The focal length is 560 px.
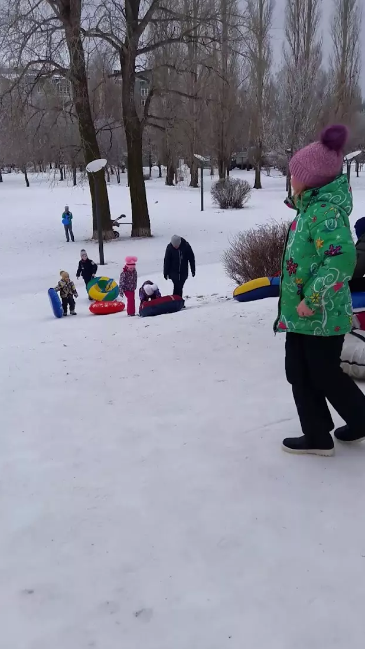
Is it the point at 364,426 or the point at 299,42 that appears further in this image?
the point at 299,42

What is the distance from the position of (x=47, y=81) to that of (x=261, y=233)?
10.2 m

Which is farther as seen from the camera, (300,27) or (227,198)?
(300,27)

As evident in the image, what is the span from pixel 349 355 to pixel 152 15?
16.0 metres

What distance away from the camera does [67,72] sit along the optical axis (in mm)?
16273

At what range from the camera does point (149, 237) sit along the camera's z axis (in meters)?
19.2

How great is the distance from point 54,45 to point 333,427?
1559cm

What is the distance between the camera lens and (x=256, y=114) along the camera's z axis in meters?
38.0

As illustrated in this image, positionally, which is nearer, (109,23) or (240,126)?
(109,23)

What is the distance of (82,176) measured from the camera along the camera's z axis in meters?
20.2

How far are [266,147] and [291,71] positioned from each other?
6.33 meters

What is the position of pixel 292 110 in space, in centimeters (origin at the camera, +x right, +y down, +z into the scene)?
(605, -1178, 3099)

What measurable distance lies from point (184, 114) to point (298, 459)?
35608 mm

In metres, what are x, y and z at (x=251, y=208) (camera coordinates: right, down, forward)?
(3.34, -5.59, 27.09)

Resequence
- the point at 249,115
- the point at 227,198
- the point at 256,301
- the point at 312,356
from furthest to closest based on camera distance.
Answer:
1. the point at 249,115
2. the point at 227,198
3. the point at 256,301
4. the point at 312,356

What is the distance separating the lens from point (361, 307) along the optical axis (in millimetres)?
4242

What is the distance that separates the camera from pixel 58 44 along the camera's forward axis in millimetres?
15648

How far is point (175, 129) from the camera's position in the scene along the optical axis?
20.5 m

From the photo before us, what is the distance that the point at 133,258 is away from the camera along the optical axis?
32.5 ft

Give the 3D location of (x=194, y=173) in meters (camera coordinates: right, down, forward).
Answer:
(0.91, -11.36, 42.40)

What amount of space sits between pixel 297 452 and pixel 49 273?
12.7 meters

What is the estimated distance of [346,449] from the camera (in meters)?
3.17

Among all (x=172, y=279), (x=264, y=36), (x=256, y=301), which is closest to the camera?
(x=256, y=301)
